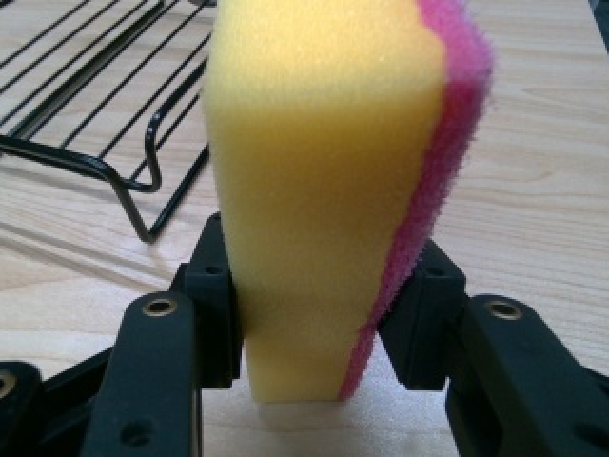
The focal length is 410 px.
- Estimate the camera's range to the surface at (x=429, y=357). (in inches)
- Approximately 3.3 in.
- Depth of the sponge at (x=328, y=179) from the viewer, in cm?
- Approximately 5.2 cm.
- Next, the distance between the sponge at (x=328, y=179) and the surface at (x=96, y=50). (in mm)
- Approximately 272 mm.
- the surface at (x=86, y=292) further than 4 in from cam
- Yes.
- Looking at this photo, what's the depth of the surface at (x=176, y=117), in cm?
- Approximately 21.4 cm.
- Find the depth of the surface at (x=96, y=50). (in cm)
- Approximately 25.8 cm.
